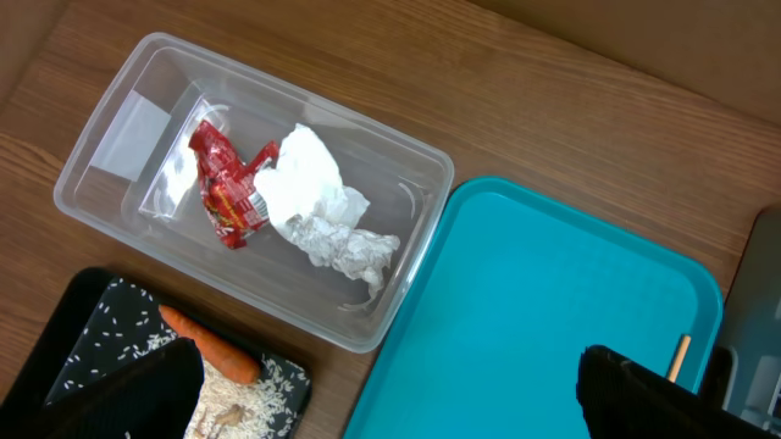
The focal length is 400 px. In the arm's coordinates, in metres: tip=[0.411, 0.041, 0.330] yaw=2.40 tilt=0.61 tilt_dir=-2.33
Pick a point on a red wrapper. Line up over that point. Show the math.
Red wrapper: pixel (234, 203)
Spot straight below the gripper: (387, 302)
Offset right in the image ≈ -0.158 m
Offset up in the image ≈ 0.099 m
Image right, in the arm's axes = (cos(yaw), sin(yaw)) = (cos(2.40), sin(2.40)) = (-0.737, 0.675)
Image up, in the arm's axes = (-sin(yaw), cos(yaw)) = (-0.675, -0.737)
Move = offset right × image right + offset up × image up = -0.158 × (-0.737, 0.675) + 0.099 × (-0.675, -0.737) = (0.050, -0.180) m
New position = tip + move = (0.411, 0.041) + (0.050, -0.180) = (0.461, -0.139) m
Length of the move = √(0.050² + (-0.180)²) = 0.187 m
Lined up to begin with (within 0.02 m)? 0.187 ≥ 0.02, so no
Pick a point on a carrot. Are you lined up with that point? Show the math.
Carrot: pixel (232, 361)
Spot straight below the gripper: (387, 302)
Offset right in the image ≈ -0.156 m
Offset up in the image ≈ -0.061 m
Image right, in the arm's axes = (cos(yaw), sin(yaw)) = (cos(2.40), sin(2.40)) = (-0.737, 0.675)
Image up, in the arm's axes = (-sin(yaw), cos(yaw)) = (-0.675, -0.737)
Move = offset right × image right + offset up × image up = -0.156 × (-0.737, 0.675) + (-0.061) × (-0.675, -0.737) = (0.156, -0.060) m
New position = tip + move = (0.411, 0.041) + (0.156, -0.060) = (0.567, -0.019) m
Length of the move = √(0.156² + (-0.060)²) = 0.167 m
Lined up (within 0.02 m)? 0.167 ≥ 0.02, so no
